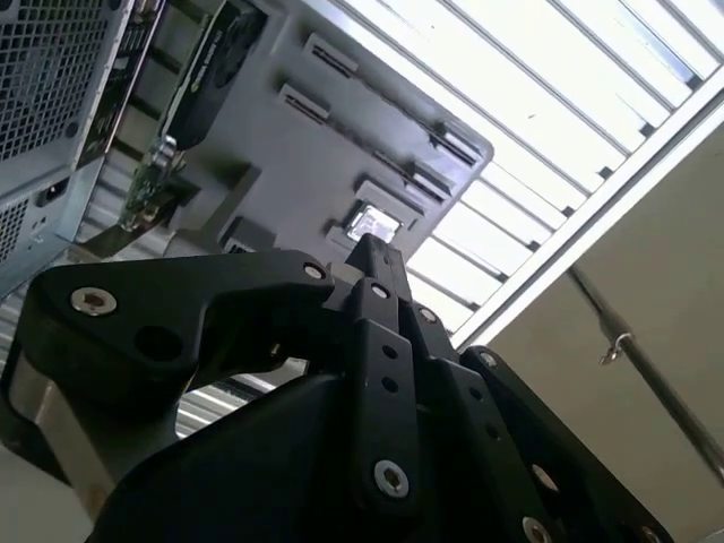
Operator: Does point (584, 476) fall at a range of less than 11 cm from the camera? (Y/N)
Robot: Y
Operator: Give me the direct distance from point (120, 322) to point (419, 448).
Robot: 5.2 cm
Operator: Along the viewing direction, how far away is point (144, 318)?
Robot: 7.3 cm
Operator: How far does point (568, 60) sit from point (584, 476)?
Robot: 31.2 cm
Operator: At what distance from the camera does point (419, 448) appear?
Robot: 7.3 cm
Operator: Between point (373, 302) and point (568, 60), which is nearer the lens?
Robot: Point (373, 302)
Operator: In terms of distance to the camera, which is greater: point (117, 149) or point (120, 322)?
Robot: Point (117, 149)
Operator: What distance is there between point (373, 302) and point (144, 318)?
Robot: 5.5 cm
